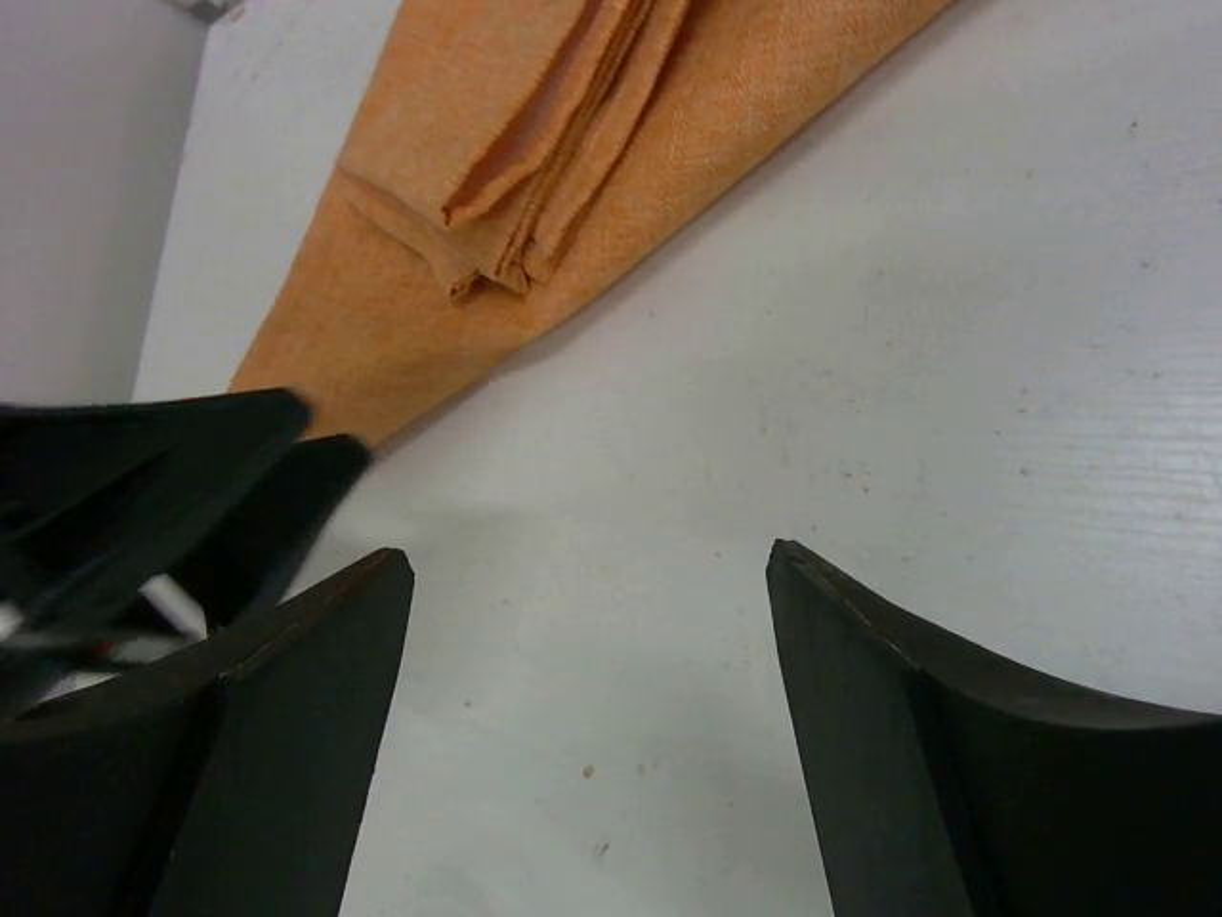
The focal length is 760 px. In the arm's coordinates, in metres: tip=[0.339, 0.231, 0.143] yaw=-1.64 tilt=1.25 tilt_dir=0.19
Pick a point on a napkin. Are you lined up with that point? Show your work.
Napkin: at (573, 191)
Going straight down, the gripper lands at: (814, 602)
Error right in the picture: about -0.064 m
Error up in the picture: about 0.153 m
Picture right, in the arm's axes = (cos(yaw), sin(yaw)) = (cos(-1.64), sin(-1.64)) = (-0.069, -0.998)
Picture up, in the arm's axes = (-sin(yaw), cos(yaw)) = (0.998, -0.069)
Move = error right * picture right + error up * picture up = -0.064 * (-0.069, -0.998) + 0.153 * (0.998, -0.069) = (0.157, 0.053) m
New position = tip + move = (0.339, 0.231) + (0.157, 0.053) = (0.496, 0.284) m
Distance to move = sqrt(0.157^2 + 0.053^2) = 0.166 m
Lined up (within 0.02 m)? 0.166 >= 0.02, so no
